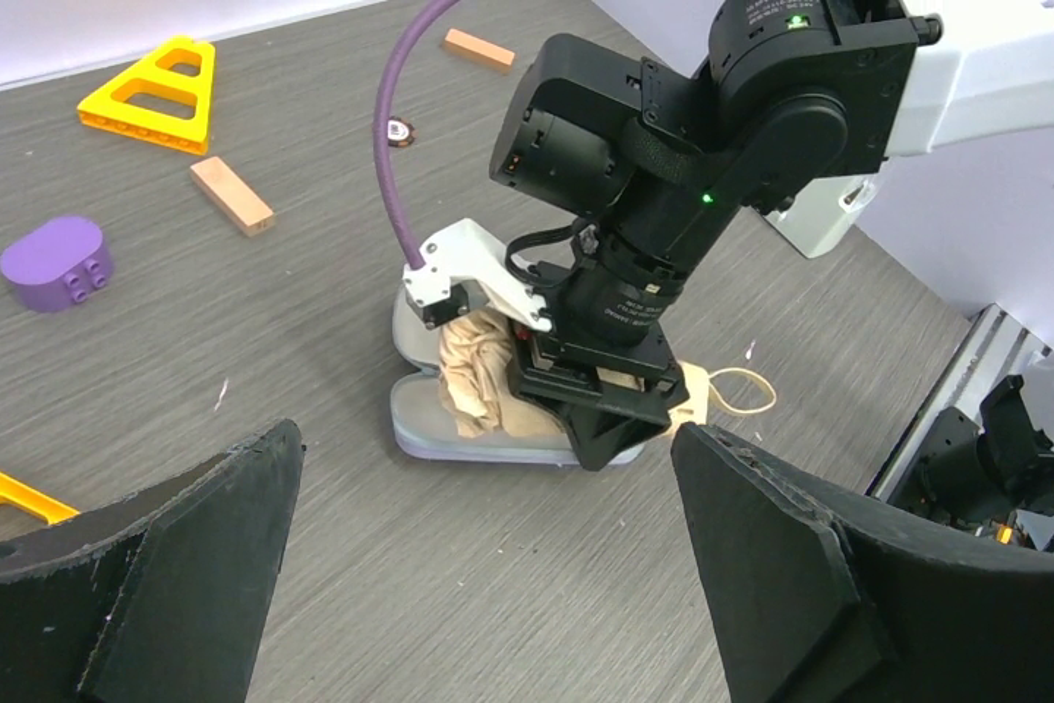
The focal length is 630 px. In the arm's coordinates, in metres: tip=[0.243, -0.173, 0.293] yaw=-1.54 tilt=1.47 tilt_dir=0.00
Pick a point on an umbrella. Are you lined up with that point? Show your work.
Umbrella: pixel (477, 374)
Going straight down, the gripper lands at: (382, 639)
Error right in the picture ≈ 0.028 m
Error up in the picture ≈ 0.118 m
Picture right, in the arm's axes = (cos(yaw), sin(yaw)) = (cos(-1.54), sin(-1.54)) = (0.031, -1.000)
Picture up, in the arm's axes = (-sin(yaw), cos(yaw)) = (1.000, 0.031)
Move = error right × picture right + error up × picture up = 0.028 × (0.031, -1.000) + 0.118 × (1.000, 0.031) = (0.119, -0.024) m
Target = tip + move = (0.243, -0.173) + (0.119, -0.024) = (0.362, -0.197) m
Length of the move = √(0.119² + (-0.024)²) = 0.121 m
Lined up (within 0.02 m)? 0.121 ≥ 0.02, so no
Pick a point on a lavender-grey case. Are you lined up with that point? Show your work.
Lavender-grey case: pixel (469, 447)
Going straight down, the gripper lands at: (382, 639)
Error right in the picture ≈ 0.037 m
Error up in the picture ≈ 0.106 m
Picture right, in the arm's axes = (cos(yaw), sin(yaw)) = (cos(-1.54), sin(-1.54)) = (0.031, -1.000)
Picture up, in the arm's axes = (-sin(yaw), cos(yaw)) = (1.000, 0.031)
Move = error right × picture right + error up × picture up = 0.037 × (0.031, -1.000) + 0.106 × (1.000, 0.031) = (0.107, -0.034) m
Target = tip + move = (0.243, -0.173) + (0.107, -0.034) = (0.350, -0.207) m
Length of the move = √(0.107² + (-0.034)²) = 0.112 m
Lined up (within 0.02 m)? 0.112 ≥ 0.02, so no
